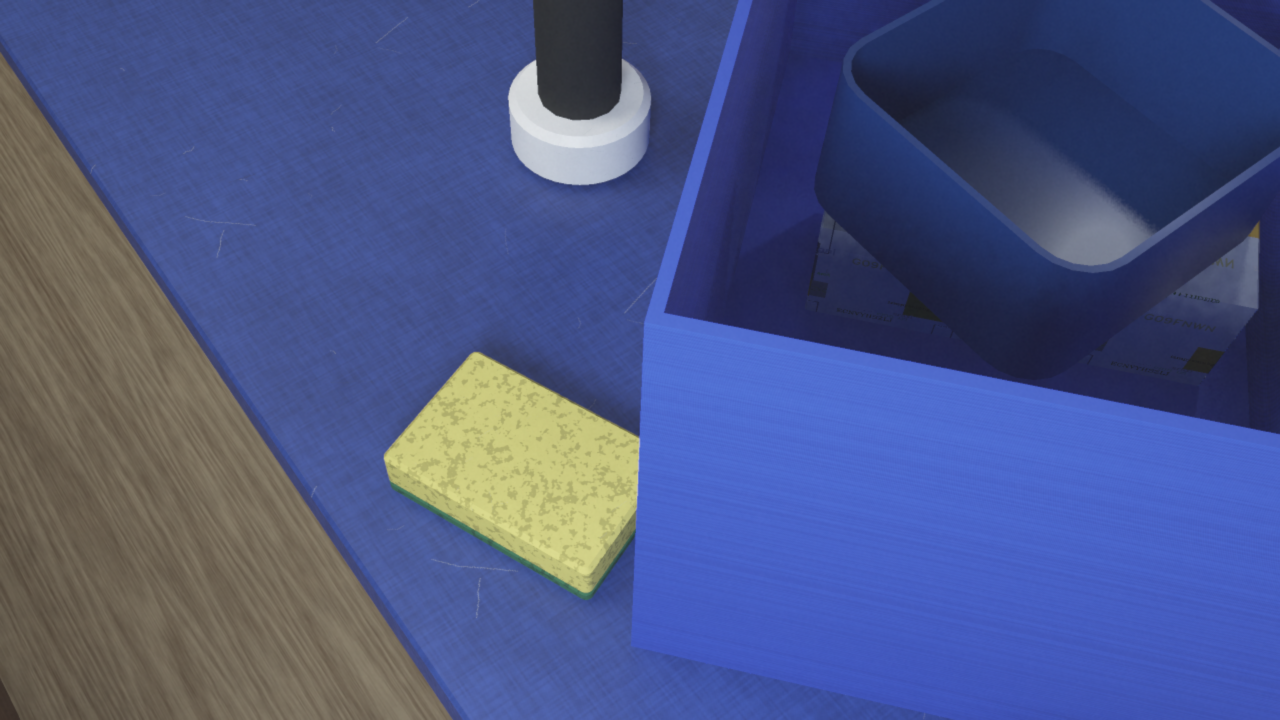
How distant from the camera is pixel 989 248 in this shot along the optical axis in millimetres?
505

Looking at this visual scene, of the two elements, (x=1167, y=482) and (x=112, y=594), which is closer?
(x=1167, y=482)

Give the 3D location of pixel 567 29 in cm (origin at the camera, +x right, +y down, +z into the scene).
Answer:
(-3.5, -15.8, 64.0)

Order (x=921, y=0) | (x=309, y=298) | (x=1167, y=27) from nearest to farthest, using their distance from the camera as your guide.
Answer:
(x=1167, y=27) < (x=309, y=298) < (x=921, y=0)

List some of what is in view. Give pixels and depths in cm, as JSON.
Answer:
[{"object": "bin", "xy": [1053, 157], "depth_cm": 60.5}]

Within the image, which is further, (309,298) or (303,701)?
(303,701)

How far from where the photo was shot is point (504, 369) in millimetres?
604

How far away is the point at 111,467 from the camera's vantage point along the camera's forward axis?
1.682 meters

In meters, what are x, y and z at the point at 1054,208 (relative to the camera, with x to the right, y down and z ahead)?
(0.182, -0.067, 0.588)

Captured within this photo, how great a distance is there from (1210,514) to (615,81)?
1.280ft

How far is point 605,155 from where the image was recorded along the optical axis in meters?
0.689

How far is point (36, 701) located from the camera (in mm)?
1500

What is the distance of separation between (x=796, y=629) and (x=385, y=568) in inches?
7.14

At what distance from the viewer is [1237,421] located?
62.5 cm

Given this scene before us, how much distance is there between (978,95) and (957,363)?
12.7 centimetres

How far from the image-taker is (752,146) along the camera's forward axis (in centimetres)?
61.3

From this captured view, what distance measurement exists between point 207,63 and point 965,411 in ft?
1.774

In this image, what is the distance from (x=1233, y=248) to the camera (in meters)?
0.584
